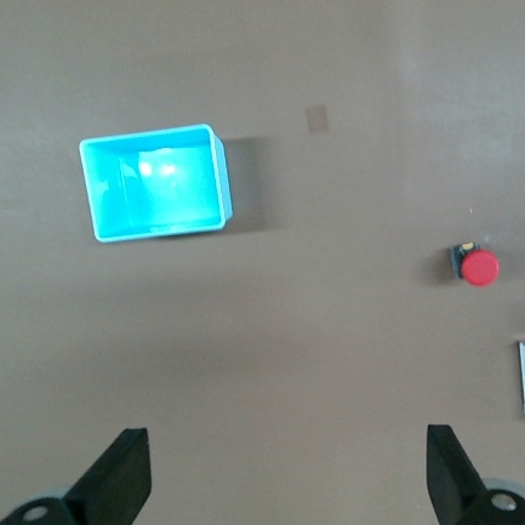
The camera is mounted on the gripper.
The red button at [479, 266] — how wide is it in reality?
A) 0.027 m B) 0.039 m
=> B
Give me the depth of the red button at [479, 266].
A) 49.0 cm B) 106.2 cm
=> A
